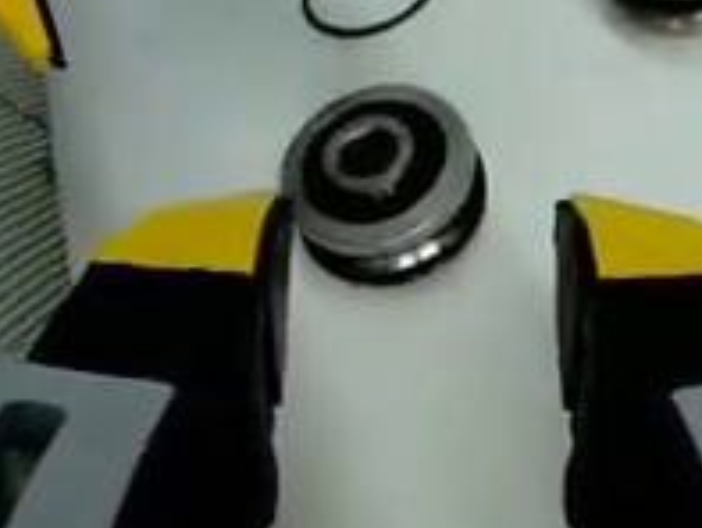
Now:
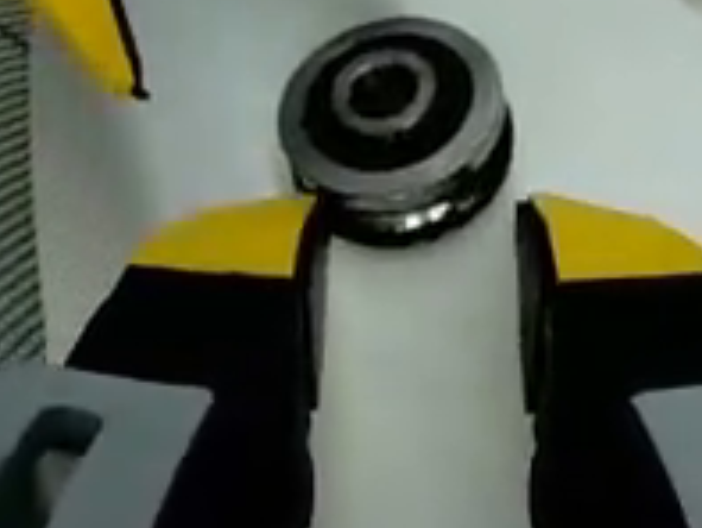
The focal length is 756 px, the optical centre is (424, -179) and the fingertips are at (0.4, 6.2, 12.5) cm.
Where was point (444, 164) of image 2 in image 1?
[425, 213]
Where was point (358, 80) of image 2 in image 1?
[345, 146]
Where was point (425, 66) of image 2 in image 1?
[404, 129]
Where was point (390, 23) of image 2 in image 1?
[371, 91]
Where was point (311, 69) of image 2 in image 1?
[304, 139]
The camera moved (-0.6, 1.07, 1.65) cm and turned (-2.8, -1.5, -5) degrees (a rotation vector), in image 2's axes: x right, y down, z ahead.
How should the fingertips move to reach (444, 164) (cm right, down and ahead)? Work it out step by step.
Match in image 1: (425, 213)
Lens distortion: too large to triangulate
Estimated depth: about 11.7 cm
Right of the camera: about 0.3 cm
Down from the camera: about 5.7 cm
From the fingertips = (right, down, depth) - fingertips = (0.3, 5.7, 11.7) - (0.4, 6.2, 12.5) = (-0.1, -0.5, -0.8) cm
Between the fingers? yes
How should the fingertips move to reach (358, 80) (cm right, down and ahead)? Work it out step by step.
Match in image 1: (345, 146)
Lens distortion: too large to triangulate
Estimated depth: about 13.1 cm
Right of the camera: about -1.2 cm
Down from the camera: about 4.7 cm
From the fingertips = (right, down, depth) - fingertips = (-1.2, 4.7, 13.1) - (0.4, 6.2, 12.5) = (-1.6, -1.5, 0.6) cm
Between the fingers? maybe
